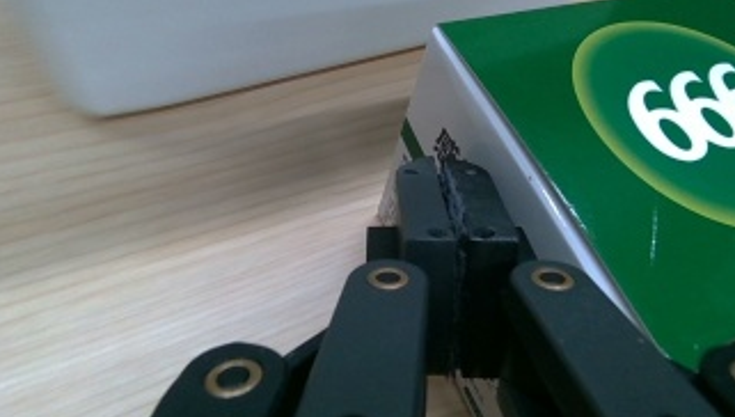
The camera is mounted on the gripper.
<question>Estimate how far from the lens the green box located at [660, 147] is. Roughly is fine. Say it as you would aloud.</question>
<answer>eighty-three millimetres</answer>
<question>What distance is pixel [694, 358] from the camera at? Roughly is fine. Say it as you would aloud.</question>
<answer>sixty-six millimetres</answer>
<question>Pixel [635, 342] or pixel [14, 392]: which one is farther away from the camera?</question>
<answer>pixel [14, 392]</answer>
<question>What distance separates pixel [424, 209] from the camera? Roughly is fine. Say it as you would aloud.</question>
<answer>eighty-seven millimetres</answer>
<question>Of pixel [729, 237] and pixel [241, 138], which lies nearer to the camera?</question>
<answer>pixel [729, 237]</answer>
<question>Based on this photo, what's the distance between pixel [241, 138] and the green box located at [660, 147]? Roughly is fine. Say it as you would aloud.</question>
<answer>one hundred thirty millimetres</answer>
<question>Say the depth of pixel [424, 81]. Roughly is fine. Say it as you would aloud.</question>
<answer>one hundred seven millimetres</answer>
